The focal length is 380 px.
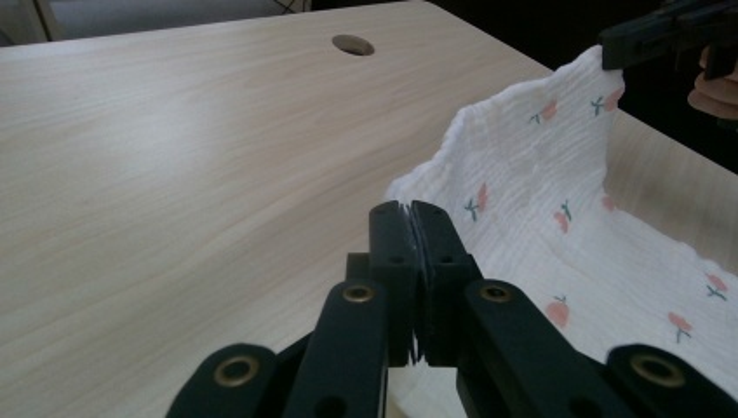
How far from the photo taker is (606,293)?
25.6 cm

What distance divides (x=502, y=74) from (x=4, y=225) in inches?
19.02

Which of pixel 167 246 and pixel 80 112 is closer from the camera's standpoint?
pixel 167 246

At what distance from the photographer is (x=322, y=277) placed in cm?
21.2

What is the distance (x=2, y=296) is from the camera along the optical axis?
0.167 meters

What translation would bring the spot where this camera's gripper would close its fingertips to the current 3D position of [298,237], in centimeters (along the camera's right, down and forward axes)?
(-5.2, 1.0, 11.3)

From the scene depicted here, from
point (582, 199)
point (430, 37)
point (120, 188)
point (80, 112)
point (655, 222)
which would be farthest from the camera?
point (430, 37)

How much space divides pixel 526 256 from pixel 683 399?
0.714 ft

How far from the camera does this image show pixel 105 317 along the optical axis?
0.560 ft

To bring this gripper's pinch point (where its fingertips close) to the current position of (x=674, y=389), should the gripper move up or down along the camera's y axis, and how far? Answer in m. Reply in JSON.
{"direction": "down", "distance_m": 0.017}

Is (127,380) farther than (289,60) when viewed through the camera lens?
No

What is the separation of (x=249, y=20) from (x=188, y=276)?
318 millimetres

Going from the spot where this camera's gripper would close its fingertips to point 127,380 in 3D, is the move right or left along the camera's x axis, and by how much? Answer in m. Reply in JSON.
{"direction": "left", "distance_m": 0.111}

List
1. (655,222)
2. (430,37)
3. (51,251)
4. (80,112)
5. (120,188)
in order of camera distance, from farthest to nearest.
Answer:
(430,37) → (655,222) → (80,112) → (120,188) → (51,251)

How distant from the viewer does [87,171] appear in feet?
0.728

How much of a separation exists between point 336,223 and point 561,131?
17.1cm

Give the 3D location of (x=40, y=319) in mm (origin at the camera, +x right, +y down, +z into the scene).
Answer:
(-144, 48, 164)

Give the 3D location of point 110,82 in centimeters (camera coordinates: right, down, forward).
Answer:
(-19.4, -9.5, 28.1)

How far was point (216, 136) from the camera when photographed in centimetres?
27.0

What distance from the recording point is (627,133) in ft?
1.452

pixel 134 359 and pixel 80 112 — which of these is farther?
pixel 80 112

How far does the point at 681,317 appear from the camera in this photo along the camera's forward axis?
0.252 meters

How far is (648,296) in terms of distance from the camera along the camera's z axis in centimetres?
26.0

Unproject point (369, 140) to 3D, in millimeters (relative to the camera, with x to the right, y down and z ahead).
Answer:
(0, -57, 311)

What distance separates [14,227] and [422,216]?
213mm

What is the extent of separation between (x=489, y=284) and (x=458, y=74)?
1.352ft

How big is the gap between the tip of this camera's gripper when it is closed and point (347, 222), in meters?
0.133
